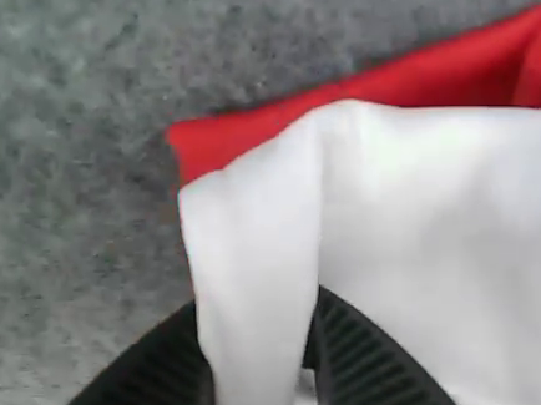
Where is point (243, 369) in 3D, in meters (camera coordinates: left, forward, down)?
(0.005, 0.113, 0.033)

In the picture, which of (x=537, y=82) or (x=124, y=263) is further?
(x=124, y=263)

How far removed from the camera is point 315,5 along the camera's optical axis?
5.48 inches

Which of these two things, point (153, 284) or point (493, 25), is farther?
point (153, 284)

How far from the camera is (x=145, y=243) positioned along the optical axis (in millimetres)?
170

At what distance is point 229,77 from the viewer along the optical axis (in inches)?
5.82

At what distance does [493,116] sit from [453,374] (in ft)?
0.220

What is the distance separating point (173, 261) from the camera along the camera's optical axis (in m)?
0.173

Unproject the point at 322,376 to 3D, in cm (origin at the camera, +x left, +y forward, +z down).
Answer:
(-0.9, 10.3, 3.2)

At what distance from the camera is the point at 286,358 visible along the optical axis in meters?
0.116

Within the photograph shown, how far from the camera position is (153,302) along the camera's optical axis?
0.589 feet

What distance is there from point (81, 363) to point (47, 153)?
0.074 m

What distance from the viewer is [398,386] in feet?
0.314

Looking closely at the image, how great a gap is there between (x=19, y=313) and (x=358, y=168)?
12.2cm

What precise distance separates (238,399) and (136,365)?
0.024 metres

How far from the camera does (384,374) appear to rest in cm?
9.9

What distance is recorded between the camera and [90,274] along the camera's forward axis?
17.6cm

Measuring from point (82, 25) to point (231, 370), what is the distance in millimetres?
92

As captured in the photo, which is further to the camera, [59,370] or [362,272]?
[59,370]

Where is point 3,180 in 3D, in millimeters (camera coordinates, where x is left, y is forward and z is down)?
(75, 163, -6)
